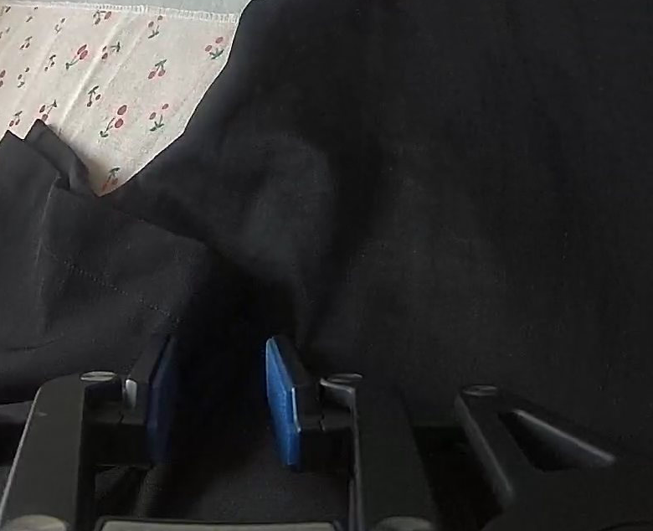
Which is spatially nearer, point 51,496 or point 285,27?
point 51,496

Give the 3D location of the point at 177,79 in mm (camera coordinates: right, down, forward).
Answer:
(-62, -79, 251)

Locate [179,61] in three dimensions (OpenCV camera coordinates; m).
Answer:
(-0.063, -0.089, 0.255)

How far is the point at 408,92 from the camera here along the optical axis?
0.569 ft

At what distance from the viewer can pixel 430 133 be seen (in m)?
0.17

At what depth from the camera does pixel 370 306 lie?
0.519 ft

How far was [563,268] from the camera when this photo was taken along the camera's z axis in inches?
5.37

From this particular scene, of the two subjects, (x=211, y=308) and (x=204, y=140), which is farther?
(x=204, y=140)

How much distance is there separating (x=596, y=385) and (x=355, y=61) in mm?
119

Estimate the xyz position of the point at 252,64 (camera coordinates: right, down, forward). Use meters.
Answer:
(-0.025, -0.069, 0.205)

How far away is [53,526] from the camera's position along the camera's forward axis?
0.187 ft

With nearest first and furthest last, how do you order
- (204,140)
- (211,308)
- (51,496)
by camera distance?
(51,496) < (211,308) < (204,140)

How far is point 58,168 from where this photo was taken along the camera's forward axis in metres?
0.26

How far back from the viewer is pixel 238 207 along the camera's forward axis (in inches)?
7.43

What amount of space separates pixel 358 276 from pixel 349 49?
2.94 inches

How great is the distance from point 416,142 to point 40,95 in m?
0.24

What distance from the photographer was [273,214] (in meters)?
0.18

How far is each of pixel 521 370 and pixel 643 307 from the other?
0.101 ft

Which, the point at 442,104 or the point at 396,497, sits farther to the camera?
the point at 442,104

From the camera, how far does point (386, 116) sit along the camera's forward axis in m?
0.17

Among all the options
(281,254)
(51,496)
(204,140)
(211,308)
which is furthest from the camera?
(204,140)

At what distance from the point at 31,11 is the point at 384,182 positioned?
0.32 metres
